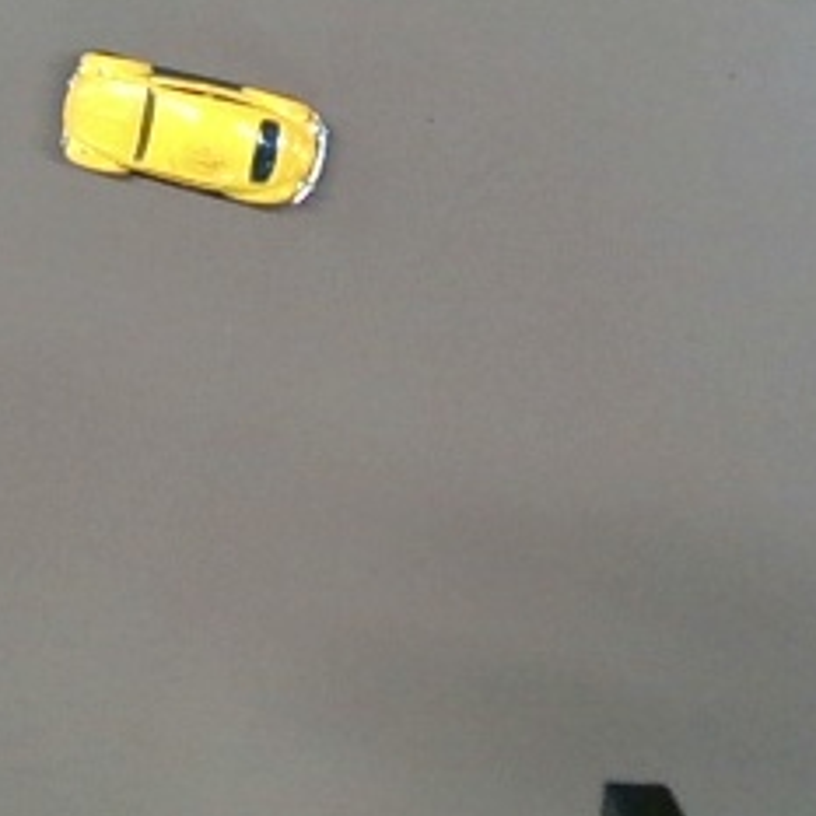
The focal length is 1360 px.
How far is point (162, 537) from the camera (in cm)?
61.6
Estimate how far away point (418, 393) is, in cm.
60.0
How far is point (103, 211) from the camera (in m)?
0.588
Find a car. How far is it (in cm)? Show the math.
Location: (190, 134)
Endpoints: (65, 105), (325, 160)
Size in the image = √((325 - 65)² + (160 - 105)²) = 266 px
Physical size ≈ 10.9 cm
Distance = focal length × physical size / size in the image = 1360 × 10.9 / 266 = 55.7 cm
